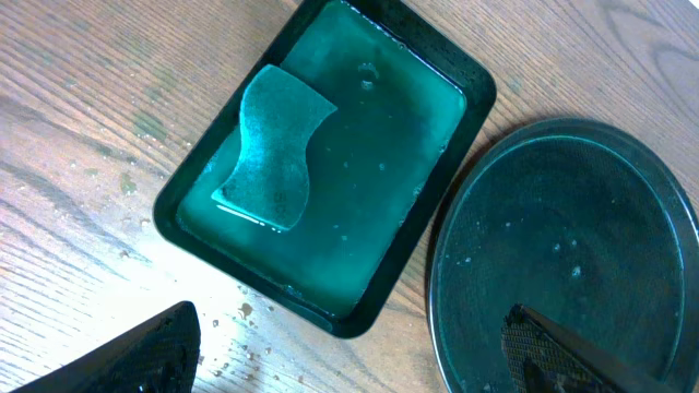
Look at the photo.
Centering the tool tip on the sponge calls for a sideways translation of 60 mm left.
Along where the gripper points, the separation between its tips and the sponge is 192 mm.
